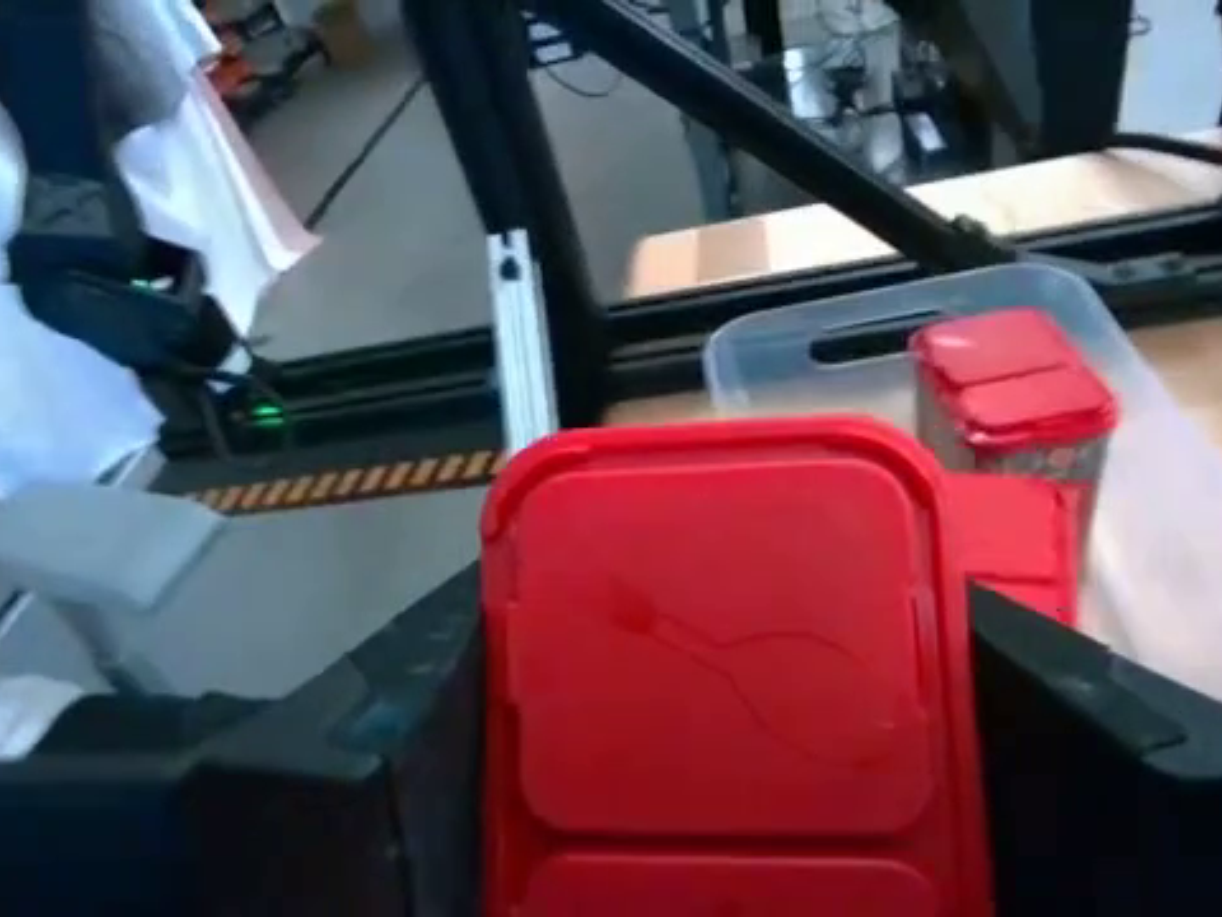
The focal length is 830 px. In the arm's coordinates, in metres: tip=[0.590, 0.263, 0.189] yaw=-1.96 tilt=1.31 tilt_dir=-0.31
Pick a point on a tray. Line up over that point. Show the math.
Tray: at (1220, 587)
Where the gripper would land: below the picture
Error right in the picture ≈ 0.163 m
Error up in the picture ≈ 0.130 m
Picture right, in the arm's axes = (cos(yaw), sin(yaw)) = (cos(-1.96), sin(-1.96)) = (-0.379, -0.925)
Picture up, in the arm's axes = (-sin(yaw), cos(yaw)) = (0.925, -0.379)
Move = error right × picture right + error up × picture up = 0.163 × (-0.379, -0.925) + 0.130 × (0.925, -0.379) = (0.058, -0.200) m
Goal = tip + move = (0.590, 0.263) + (0.058, -0.200) = (0.648, 0.063) m
Distance to move = √(0.058² + (-0.200)²) = 0.208 m
Already lined up (within 0.02 m)? 0.208 ≥ 0.02, so no
